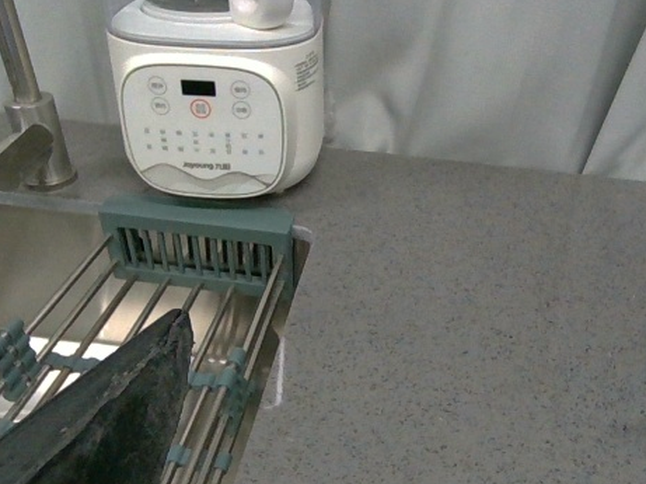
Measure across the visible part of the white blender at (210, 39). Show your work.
Physical size: about 18.7 cm
Endpoints: (108, 39), (321, 39)
Size in pixels = 321 - 108 = 213 px
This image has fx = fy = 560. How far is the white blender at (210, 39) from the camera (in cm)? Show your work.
Depth = focal length * physical size / size in pixels = 560 * 18.7 / 213 = 49.2 cm
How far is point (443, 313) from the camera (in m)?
0.460
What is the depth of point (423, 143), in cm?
68.6
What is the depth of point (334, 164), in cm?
65.7
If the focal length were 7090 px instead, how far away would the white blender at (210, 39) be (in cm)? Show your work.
Depth = focal length * physical size / size in pixels = 7090 * 18.7 / 213 = 622.5 cm
